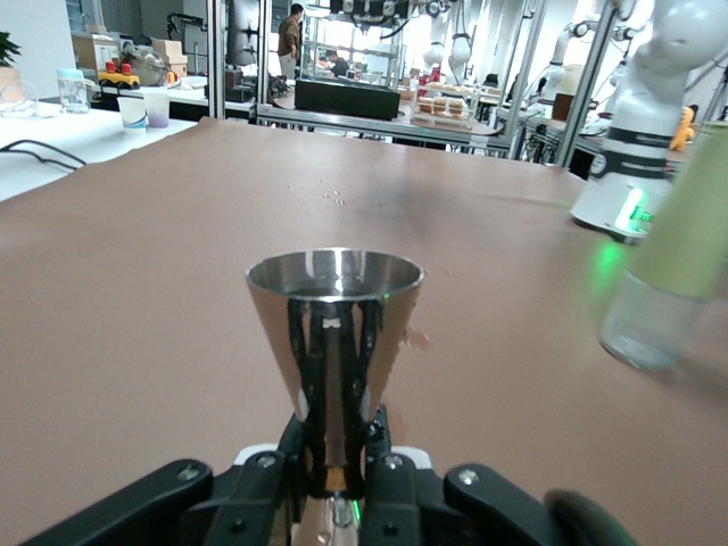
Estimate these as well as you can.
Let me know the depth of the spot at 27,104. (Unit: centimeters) around 130.3 centimeters
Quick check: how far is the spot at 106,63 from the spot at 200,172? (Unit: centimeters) around 159.9 centimeters
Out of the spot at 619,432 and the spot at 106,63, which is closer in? the spot at 619,432
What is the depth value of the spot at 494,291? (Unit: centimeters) around 55.5 centimeters
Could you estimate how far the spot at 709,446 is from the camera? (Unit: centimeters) around 35.0 centimeters
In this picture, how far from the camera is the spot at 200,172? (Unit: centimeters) around 87.4 centimeters
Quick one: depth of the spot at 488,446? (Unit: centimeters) around 32.0 centimeters
